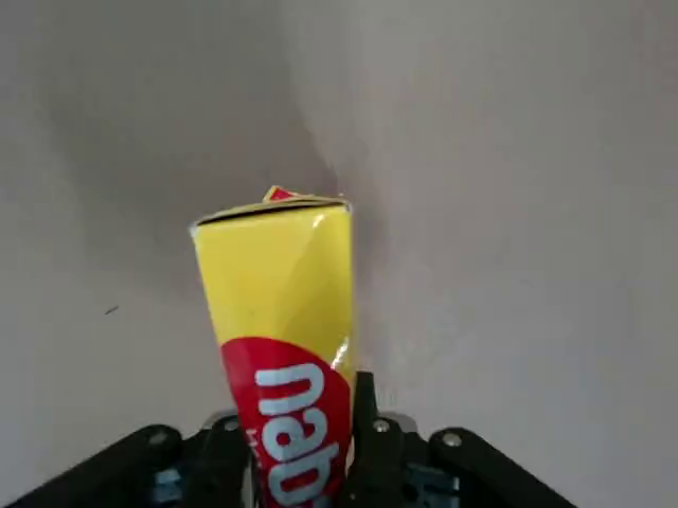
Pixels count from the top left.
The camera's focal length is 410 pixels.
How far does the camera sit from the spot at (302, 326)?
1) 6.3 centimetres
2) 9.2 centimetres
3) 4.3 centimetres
2

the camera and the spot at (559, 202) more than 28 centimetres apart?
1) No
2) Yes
1

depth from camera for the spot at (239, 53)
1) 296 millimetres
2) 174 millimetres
2

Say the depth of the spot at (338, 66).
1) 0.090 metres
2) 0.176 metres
2

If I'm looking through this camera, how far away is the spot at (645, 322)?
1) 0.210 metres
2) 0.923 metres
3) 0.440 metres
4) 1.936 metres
1

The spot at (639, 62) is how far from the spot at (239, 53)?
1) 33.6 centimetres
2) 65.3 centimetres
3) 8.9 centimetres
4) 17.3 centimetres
4

